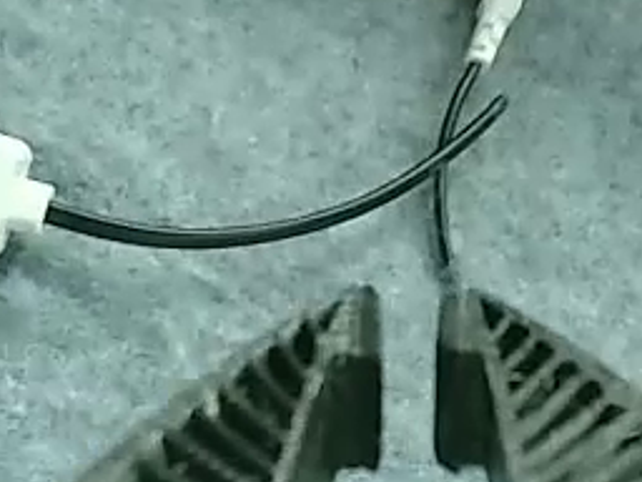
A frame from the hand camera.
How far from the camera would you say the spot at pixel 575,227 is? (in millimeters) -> 306 mm.
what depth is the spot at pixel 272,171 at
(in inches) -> 11.5 in.
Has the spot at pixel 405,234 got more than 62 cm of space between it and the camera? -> No.
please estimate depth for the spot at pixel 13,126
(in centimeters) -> 28.3 cm.
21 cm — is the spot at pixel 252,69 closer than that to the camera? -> No.
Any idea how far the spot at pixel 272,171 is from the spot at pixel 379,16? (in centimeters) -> 5.6 cm.
